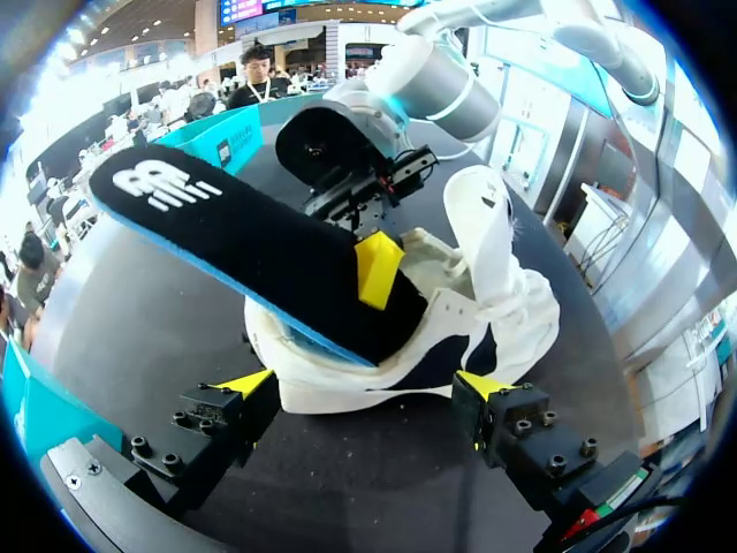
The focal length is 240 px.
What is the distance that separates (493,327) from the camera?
149 mm

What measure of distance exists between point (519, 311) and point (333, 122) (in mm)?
193

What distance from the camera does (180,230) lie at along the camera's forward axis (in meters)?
0.079

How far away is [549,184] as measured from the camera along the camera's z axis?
1480mm

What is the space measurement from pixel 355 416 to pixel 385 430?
1.08 inches

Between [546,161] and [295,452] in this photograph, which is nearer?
[295,452]

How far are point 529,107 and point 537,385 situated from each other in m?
3.866

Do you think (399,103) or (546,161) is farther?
(546,161)

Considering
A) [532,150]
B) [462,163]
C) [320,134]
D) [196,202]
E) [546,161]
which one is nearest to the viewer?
[196,202]

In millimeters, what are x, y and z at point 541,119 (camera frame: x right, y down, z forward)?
(2299, -2139, 2017)

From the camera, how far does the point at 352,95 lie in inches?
8.53

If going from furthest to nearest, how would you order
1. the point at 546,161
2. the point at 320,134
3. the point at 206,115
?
the point at 206,115 > the point at 546,161 > the point at 320,134

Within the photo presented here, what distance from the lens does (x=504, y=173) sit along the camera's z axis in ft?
7.835

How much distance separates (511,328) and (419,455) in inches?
4.85

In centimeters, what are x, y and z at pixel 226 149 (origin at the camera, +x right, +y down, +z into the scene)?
(-29.8, -28.4, 40.0)

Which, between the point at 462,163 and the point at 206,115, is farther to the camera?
the point at 206,115

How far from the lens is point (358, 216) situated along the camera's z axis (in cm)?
17.6

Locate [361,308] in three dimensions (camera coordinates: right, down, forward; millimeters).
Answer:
(-3, 14, 132)

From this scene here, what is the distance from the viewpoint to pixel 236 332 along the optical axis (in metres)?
0.224

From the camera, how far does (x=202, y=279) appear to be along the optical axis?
0.268 metres

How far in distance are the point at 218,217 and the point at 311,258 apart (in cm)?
5.0

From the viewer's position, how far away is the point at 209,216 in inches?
3.52

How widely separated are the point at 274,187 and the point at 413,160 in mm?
346
